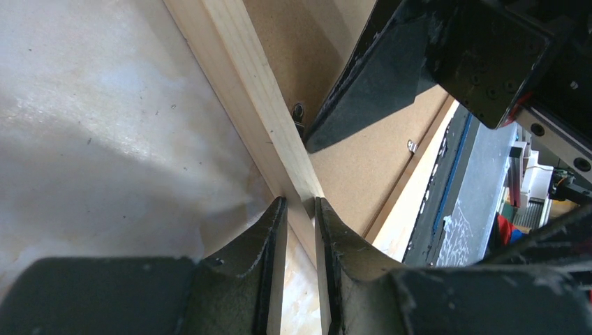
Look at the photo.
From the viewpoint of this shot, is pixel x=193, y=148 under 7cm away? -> nope
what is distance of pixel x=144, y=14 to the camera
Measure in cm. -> Close to 9.5cm.
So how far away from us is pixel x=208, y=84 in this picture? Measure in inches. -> Depth: 4.6in.
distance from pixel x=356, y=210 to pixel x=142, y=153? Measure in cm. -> I get 15.5cm.
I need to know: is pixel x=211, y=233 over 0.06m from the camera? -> yep
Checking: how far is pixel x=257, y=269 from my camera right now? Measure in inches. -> Depth: 3.1in.
